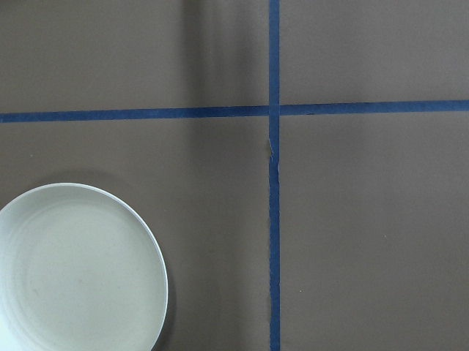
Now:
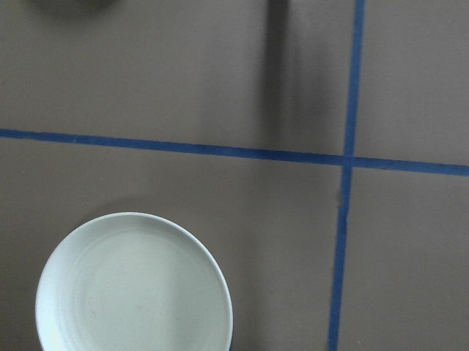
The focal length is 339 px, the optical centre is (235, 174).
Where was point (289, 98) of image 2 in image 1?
[210, 52]
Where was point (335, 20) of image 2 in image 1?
out of view
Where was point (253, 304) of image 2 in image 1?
[193, 266]
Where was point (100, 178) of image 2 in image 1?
[31, 154]
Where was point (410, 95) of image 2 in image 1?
[329, 37]
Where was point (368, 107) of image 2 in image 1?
[290, 53]
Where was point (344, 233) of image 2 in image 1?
[278, 184]
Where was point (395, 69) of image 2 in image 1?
[312, 12]
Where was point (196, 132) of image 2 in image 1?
[121, 97]
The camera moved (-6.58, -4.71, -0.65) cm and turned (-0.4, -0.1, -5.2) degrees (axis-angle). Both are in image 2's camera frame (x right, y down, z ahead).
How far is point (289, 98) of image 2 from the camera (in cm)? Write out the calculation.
Same point in image 1: (210, 52)
Lens distortion: small
With the camera's turn undone = (210, 52) rotated by (0.4, 0.1, 5.2) degrees = (222, 48)
Shift in x = 222 - 289 = -67 px
Pixels from centre = 222 - 235 = -13 px
Depth = (focal length · move right - pixels from centre · move ahead) / shift = (339 · (-6.58) - (-13) · (-0.65)) / (-67) = (-2230.62 - 8.45) / (-67) = -2239.07 / (-67) = 33.4 cm
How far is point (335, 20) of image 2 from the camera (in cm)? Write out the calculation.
Same point in image 1: out of view, so can't triangulate
Depth by eye ≈ 33.0 cm
